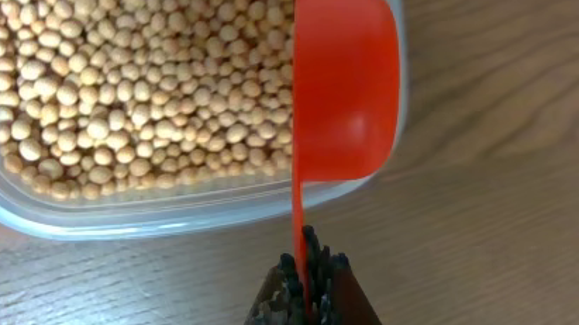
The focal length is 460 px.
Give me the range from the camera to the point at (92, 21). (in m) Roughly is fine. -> 0.16
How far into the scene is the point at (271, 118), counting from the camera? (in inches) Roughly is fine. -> 7
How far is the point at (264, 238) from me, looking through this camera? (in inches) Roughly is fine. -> 10
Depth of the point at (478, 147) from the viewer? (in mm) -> 282
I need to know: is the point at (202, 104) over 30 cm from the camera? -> No.
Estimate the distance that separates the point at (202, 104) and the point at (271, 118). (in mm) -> 28
